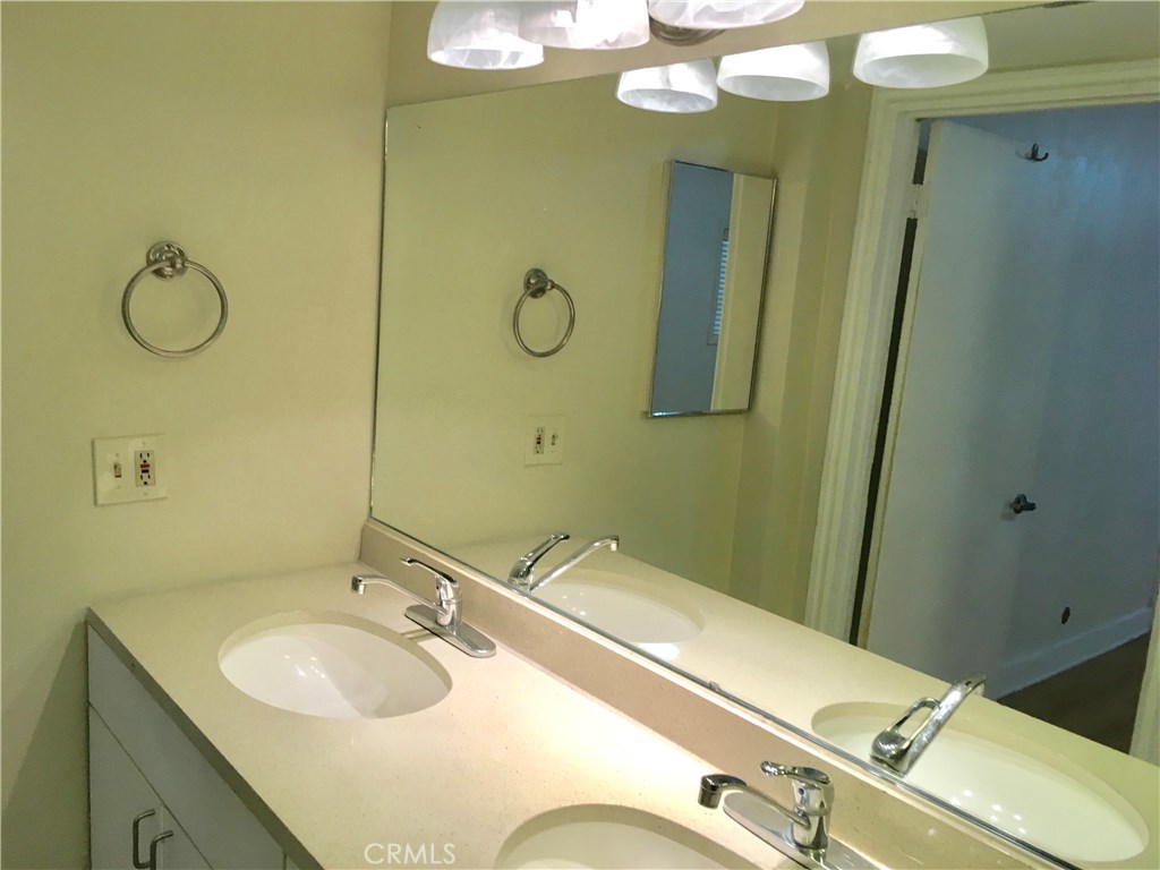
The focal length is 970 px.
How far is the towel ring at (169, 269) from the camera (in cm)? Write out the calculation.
Edge pixels: (132, 274), (215, 342)
Real span ≈ 19.1 cm
Span in the image = sqrt((215 - 132)^2 + (342 - 274)^2) = 107 px
Depth = focal length * real span / span in the image = 970 * 19.1 / 107 = 173.1 cm
